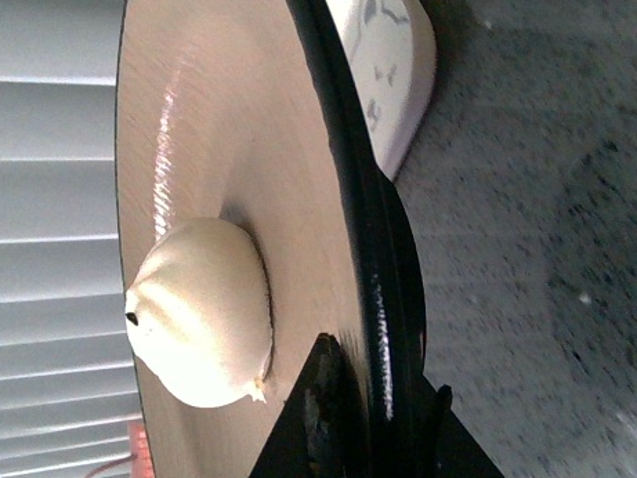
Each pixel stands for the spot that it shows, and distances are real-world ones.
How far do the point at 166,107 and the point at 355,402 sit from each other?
161 millimetres

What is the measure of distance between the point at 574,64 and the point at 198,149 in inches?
4.92

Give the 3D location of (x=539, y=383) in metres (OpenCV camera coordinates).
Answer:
(0.069, 0.045, 0.176)

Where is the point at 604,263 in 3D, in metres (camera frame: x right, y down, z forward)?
(0.077, 0.006, 0.151)

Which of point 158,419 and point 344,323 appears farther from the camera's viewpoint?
point 158,419

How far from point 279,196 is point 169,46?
80 millimetres

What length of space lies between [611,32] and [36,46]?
1.726ft

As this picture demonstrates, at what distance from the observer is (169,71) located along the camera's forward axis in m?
0.194

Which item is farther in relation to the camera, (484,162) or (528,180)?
(484,162)

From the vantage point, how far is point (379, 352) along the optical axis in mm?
71

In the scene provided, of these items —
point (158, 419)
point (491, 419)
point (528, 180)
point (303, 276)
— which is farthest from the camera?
point (158, 419)

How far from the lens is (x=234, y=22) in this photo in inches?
5.61

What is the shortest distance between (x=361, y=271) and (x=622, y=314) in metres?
0.106

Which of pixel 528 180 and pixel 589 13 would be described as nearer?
pixel 589 13

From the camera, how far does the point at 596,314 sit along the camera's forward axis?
0.504ft

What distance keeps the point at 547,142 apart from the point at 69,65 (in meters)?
0.500

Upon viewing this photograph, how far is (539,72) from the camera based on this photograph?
173 mm

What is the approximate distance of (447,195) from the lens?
227 millimetres

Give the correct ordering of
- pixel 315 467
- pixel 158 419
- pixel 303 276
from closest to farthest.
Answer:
pixel 315 467, pixel 303 276, pixel 158 419

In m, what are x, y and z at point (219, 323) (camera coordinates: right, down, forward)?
(-0.027, 0.023, 0.150)

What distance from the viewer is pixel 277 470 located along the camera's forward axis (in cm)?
6.6

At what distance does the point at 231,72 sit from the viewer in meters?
0.158

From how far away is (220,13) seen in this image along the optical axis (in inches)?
5.76
